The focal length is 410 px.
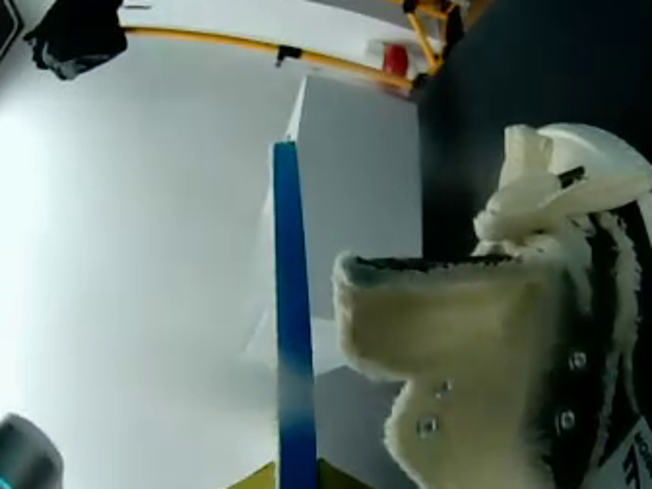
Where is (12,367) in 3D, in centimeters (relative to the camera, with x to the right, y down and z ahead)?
(-128.4, 44.3, 126.6)

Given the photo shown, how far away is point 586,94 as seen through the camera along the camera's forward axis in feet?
0.68

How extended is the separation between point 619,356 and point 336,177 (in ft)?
1.09

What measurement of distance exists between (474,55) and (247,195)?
1.44 meters

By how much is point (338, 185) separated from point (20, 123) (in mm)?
2006

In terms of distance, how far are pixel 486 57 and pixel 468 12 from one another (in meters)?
1.93

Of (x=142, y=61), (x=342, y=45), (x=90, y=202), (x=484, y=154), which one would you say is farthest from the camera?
(x=342, y=45)

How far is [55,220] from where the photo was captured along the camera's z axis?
4.886 ft

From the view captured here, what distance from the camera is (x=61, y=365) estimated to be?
132.5cm

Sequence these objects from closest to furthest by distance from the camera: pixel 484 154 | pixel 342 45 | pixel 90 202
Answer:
pixel 484 154, pixel 90 202, pixel 342 45

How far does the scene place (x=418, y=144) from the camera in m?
0.46

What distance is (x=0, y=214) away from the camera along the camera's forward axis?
143.1 centimetres

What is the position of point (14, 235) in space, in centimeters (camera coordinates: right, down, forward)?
(-134.5, -10.5, 142.3)

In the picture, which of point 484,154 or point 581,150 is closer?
point 581,150

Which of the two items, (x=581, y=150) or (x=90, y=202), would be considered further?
(x=90, y=202)

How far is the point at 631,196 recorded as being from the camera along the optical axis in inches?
4.64

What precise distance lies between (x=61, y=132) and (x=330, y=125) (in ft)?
5.78

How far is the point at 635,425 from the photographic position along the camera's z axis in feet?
0.31

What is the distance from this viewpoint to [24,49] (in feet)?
5.61

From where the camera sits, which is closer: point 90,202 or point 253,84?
point 90,202

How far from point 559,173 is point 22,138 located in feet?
7.09

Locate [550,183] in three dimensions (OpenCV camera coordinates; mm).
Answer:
(82, -26, 136)

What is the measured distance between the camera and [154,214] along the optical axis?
5.247ft
